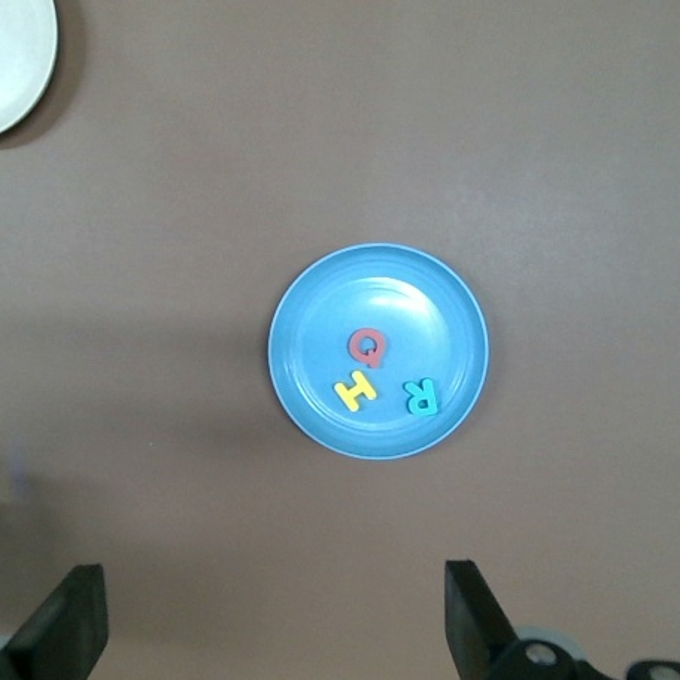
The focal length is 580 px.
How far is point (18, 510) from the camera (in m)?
0.611
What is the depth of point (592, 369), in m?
0.526
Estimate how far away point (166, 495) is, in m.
0.590
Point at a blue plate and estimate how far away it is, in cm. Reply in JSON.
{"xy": [379, 331], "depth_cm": 53.6}
